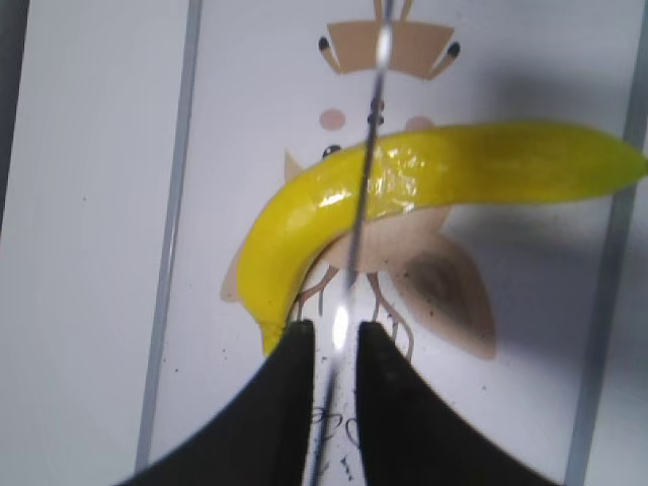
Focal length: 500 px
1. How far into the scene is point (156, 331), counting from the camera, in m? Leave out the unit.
0.283
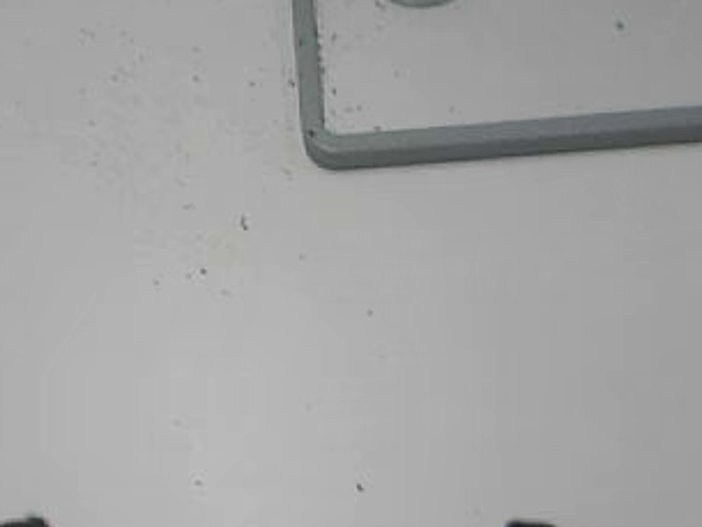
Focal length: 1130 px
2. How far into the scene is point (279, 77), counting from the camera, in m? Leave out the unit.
0.410
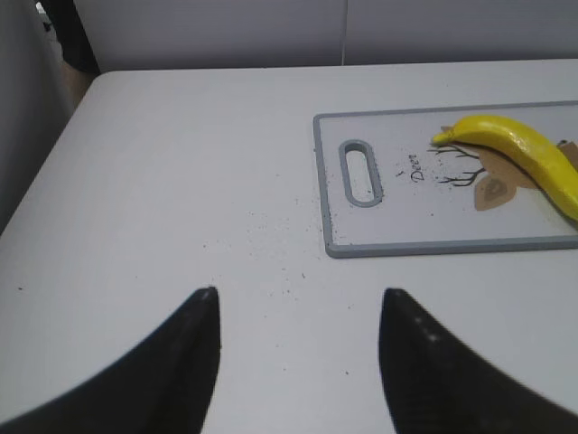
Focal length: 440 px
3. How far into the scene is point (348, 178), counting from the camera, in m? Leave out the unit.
0.506
